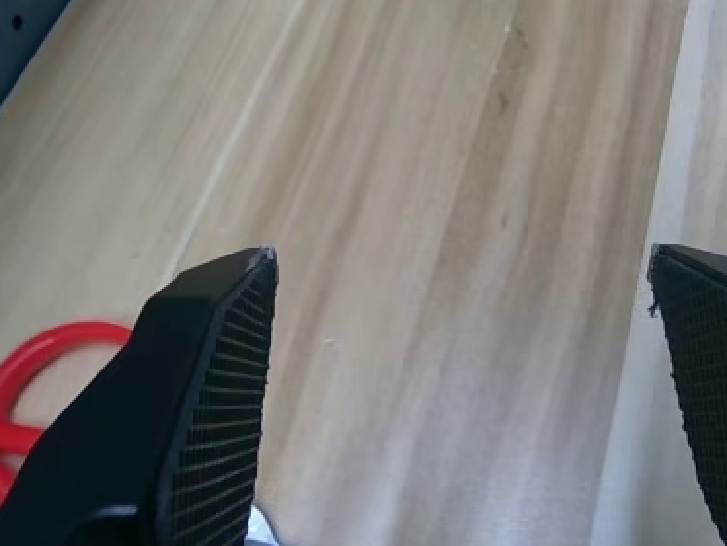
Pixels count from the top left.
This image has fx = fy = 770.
Need the camera-distance difference: pixel 170,55 minus pixel 400,291. Use cm. Tell me briefly. -> 5.4 cm.
Taking pixel 172,353 as the reference, how far behind it is pixel 566,348 in depth, in cm? Tell me briefly. -> I'd say 13.5 cm.
Who is nearer to the camera, pixel 262,268 or pixel 523,461? Tell me briefly. -> Pixel 262,268 is nearer.
What's the range from the camera to pixel 361,433, in cm? Tell me briefly. -> Somewhere near 21.3 cm.
Please estimate how far pixel 170,55 lies from pixel 523,461. Use cm. Tell me briefly. -> ~18.8 cm
Between pixel 172,353 and pixel 361,433, how far is it, in cm? Tell me briefly. -> They're about 14.4 cm apart.
How far are pixel 566,348 and pixel 400,291 from each other, in cm? Tell me briefly. -> Roughly 5.0 cm in a straight line.
